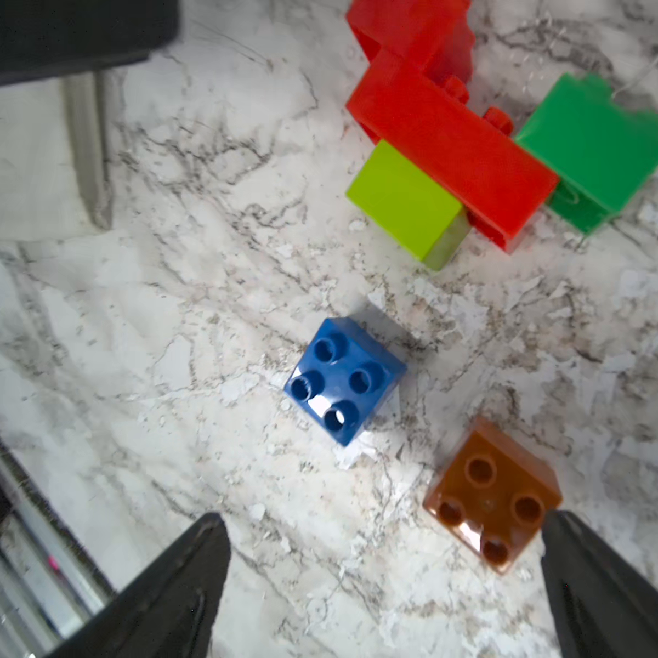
Please determine whether the orange brick at pixel x=492, y=494 is within 2 inches of the gripper's fingertips in straight-line distance.
Answer: yes
To get to the lime green brick at pixel x=393, y=193, does the orange brick at pixel x=492, y=494 need to travel up or down in the frame?
Answer: up
is the lime green brick at pixel x=393, y=193 left or right of the orange brick at pixel x=492, y=494 in this picture?
Answer: left
